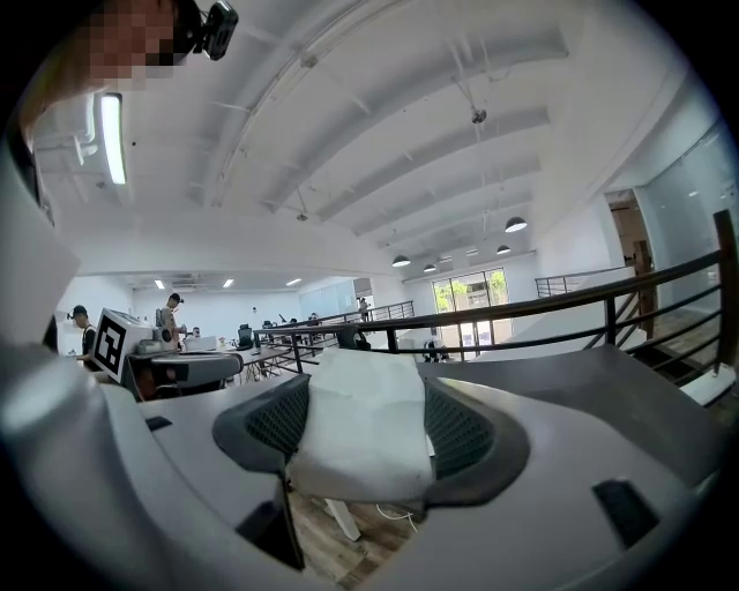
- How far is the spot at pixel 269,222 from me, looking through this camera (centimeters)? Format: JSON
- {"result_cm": 372}
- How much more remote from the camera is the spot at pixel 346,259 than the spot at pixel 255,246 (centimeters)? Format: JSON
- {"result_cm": 218}
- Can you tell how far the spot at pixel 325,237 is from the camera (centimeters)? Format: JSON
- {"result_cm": 501}
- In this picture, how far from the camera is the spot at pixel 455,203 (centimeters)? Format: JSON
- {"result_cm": 465}
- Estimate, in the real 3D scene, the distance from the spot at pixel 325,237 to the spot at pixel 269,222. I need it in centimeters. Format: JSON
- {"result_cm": 169}
